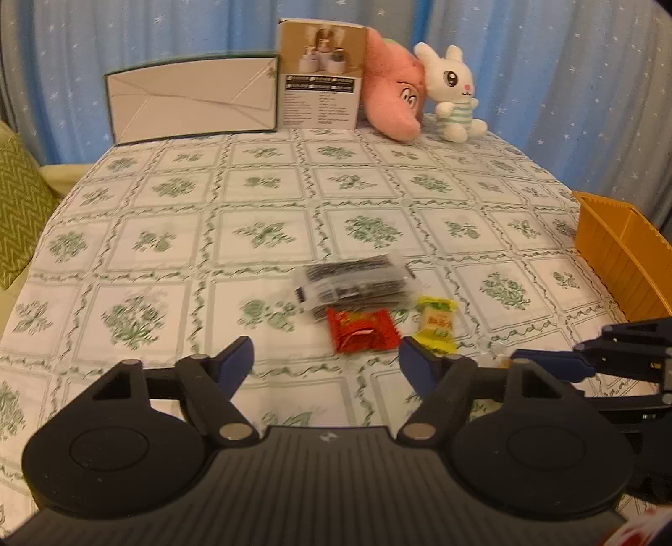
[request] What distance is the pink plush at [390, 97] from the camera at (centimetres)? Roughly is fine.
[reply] 46 cm
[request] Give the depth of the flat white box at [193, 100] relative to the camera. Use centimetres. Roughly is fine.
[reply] 39 cm
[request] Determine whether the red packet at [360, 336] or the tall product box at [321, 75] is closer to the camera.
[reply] The red packet
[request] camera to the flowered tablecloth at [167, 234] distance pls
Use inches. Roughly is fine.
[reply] 10 in
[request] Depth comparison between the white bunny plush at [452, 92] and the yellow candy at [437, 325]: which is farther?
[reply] The white bunny plush
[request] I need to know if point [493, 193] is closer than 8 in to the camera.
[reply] No
